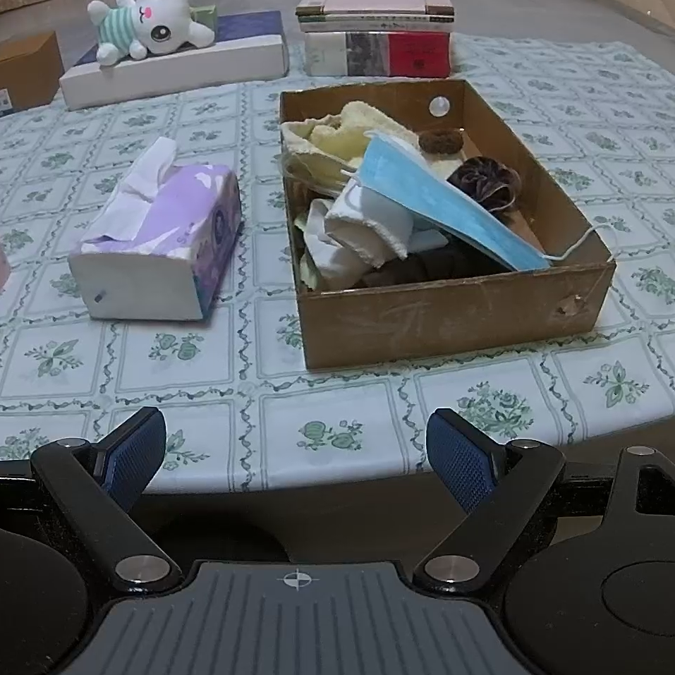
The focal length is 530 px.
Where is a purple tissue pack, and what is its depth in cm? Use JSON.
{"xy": [165, 246], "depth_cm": 34.5}
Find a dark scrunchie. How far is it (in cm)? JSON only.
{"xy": [487, 180], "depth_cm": 42.8}
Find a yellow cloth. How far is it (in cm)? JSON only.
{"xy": [338, 139], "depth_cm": 43.4}
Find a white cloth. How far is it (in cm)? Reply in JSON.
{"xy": [355, 227], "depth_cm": 33.0}
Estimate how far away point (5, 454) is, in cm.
29.7
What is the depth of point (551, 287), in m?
0.305
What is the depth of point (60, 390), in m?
0.346
